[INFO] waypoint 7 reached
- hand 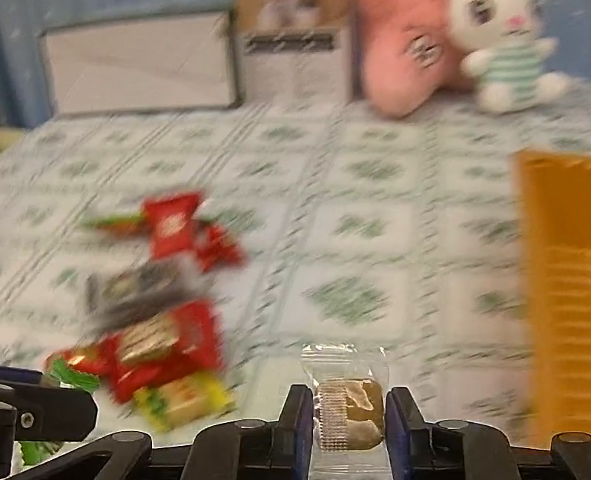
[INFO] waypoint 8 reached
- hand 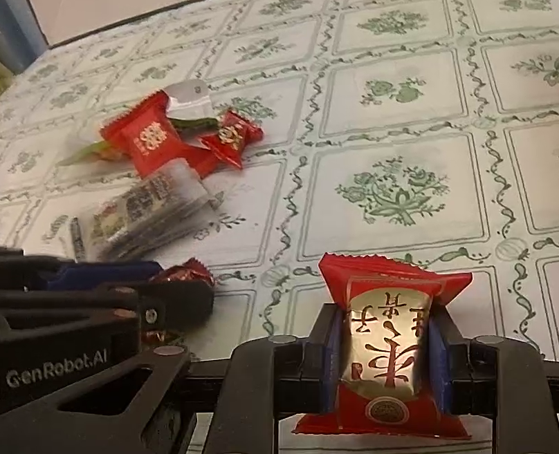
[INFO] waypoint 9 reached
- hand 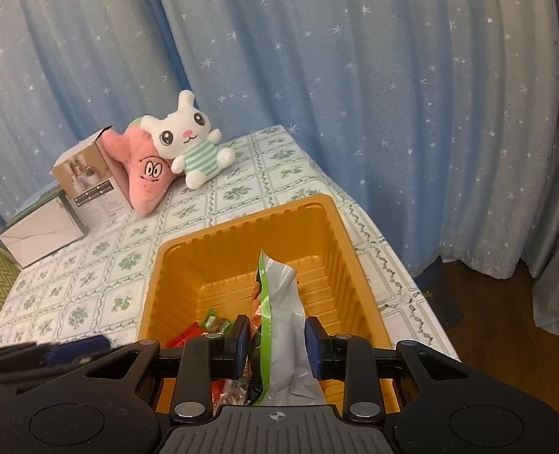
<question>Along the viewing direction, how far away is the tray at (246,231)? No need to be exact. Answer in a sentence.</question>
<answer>The depth of the tray at (246,231) is 339 millimetres.</answer>
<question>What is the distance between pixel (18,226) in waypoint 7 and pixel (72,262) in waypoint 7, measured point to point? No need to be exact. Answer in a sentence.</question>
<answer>The vector from pixel (18,226) in waypoint 7 to pixel (72,262) in waypoint 7 has a length of 106 millimetres.</answer>
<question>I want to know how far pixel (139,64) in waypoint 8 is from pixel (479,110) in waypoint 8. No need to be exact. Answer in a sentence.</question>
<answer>Taking depth into account, pixel (139,64) in waypoint 8 and pixel (479,110) in waypoint 8 are 314 millimetres apart.</answer>
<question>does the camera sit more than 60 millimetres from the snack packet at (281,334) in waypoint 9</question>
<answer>Yes.</answer>
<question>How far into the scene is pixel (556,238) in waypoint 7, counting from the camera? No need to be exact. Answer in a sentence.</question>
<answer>Along the camera's viewing axis, pixel (556,238) in waypoint 7 is 361 millimetres out.</answer>
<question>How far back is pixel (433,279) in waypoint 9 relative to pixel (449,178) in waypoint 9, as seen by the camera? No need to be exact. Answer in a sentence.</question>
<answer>The offset in depth of pixel (433,279) in waypoint 9 relative to pixel (449,178) in waypoint 9 is 211 millimetres.</answer>
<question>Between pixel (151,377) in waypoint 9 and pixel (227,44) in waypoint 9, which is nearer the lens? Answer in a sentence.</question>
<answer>Of pixel (151,377) in waypoint 9 and pixel (227,44) in waypoint 9, the one nearer the lens is pixel (151,377) in waypoint 9.</answer>
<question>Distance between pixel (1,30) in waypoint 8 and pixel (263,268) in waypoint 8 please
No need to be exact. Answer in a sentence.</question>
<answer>Measured in 3D, the distance from pixel (1,30) in waypoint 8 to pixel (263,268) in waypoint 8 is 1365 millimetres.</answer>
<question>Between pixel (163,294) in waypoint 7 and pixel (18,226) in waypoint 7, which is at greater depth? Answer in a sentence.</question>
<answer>Measured from the camera, the farther of pixel (163,294) in waypoint 7 and pixel (18,226) in waypoint 7 is pixel (18,226) in waypoint 7.</answer>
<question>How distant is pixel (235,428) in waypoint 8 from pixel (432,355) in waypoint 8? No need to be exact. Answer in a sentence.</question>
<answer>From pixel (432,355) in waypoint 8 to pixel (235,428) in waypoint 8 it is 59 millimetres.</answer>
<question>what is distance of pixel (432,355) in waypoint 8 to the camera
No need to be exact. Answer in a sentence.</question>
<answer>The range from the camera to pixel (432,355) in waypoint 8 is 112 millimetres.</answer>
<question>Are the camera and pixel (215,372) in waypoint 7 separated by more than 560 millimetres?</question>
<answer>No.</answer>
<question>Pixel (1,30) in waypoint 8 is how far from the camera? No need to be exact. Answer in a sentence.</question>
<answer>The camera is separated from pixel (1,30) in waypoint 8 by 1211 millimetres.</answer>
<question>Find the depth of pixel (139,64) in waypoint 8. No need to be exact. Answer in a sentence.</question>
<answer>Pixel (139,64) in waypoint 8 appears at a camera distance of 445 millimetres.</answer>
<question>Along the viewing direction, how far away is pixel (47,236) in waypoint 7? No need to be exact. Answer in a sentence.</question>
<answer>The z-distance from the camera to pixel (47,236) in waypoint 7 is 444 millimetres.</answer>
